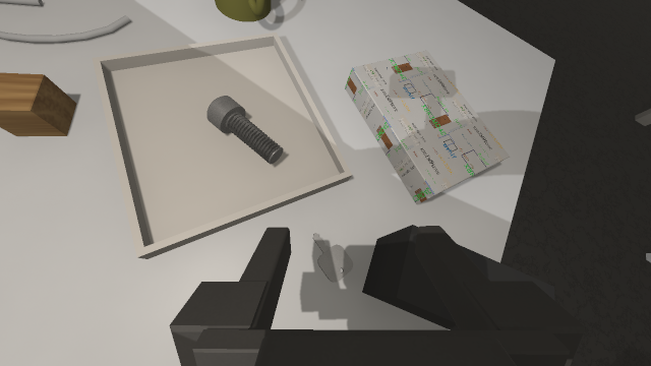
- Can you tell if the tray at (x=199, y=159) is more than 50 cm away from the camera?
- Nope.
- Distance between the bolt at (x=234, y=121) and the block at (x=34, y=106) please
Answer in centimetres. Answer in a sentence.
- I get 14.4 cm.
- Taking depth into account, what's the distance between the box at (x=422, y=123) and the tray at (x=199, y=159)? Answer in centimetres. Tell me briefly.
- Around 22.7 cm, point to point.
